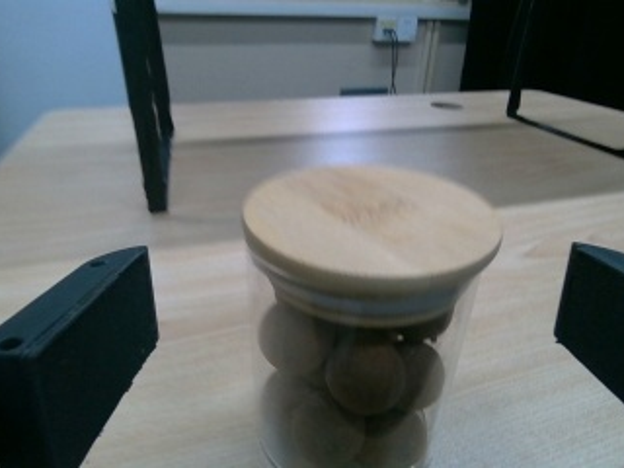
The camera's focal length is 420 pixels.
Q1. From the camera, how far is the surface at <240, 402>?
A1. ~166 millimetres

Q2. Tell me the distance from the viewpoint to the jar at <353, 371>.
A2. ~101 millimetres

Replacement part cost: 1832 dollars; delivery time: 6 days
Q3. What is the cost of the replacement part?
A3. 1832 dollars

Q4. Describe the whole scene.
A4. A clear jar with a round wooden lid stands on a light wood-grain table between two black gripper jaws, with several brownish round objects inside it. Black frame-like supports stand further back on the table, and a pale wall with a socket and a plugged-in cable is in the background.

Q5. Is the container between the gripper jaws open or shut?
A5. It is shut, with its lid on top.

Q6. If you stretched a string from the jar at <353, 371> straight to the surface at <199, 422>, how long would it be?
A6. ~85 millimetres

